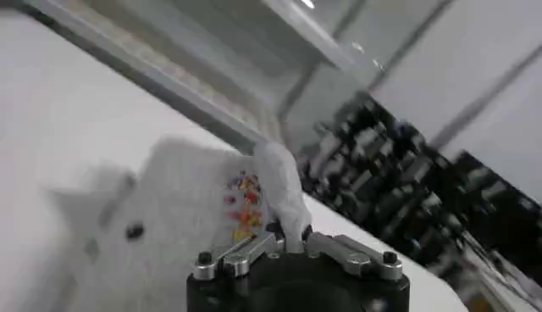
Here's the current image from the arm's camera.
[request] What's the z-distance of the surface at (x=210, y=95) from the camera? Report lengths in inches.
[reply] 37.2 in
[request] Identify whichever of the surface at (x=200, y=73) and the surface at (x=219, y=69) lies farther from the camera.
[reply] the surface at (x=219, y=69)
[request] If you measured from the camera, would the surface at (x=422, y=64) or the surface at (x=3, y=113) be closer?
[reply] the surface at (x=3, y=113)
